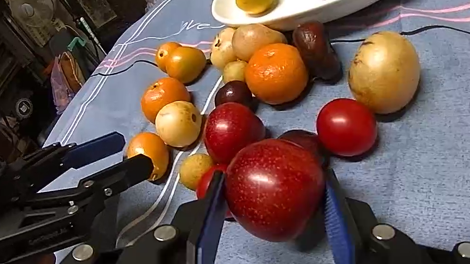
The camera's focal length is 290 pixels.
The maximum extent of the dark brown fruit at pixel [309, 37] is roughly 0.044 m.
Judging by eye, the dark brown fruit at pixel [309, 37] is 0.184 m from the camera.
Measured across, the dark brown fruit at pixel [309, 37] comes to 0.021 m.
